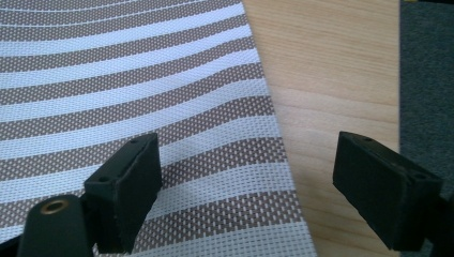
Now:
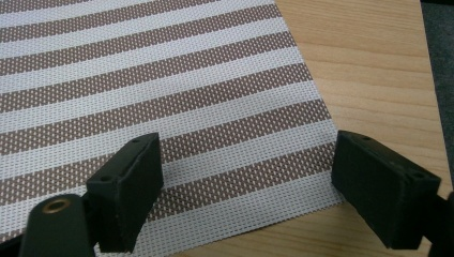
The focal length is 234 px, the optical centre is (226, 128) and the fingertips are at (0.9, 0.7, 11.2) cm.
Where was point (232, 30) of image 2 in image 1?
[211, 38]
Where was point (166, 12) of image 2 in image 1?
[155, 24]
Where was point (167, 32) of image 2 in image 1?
[160, 41]
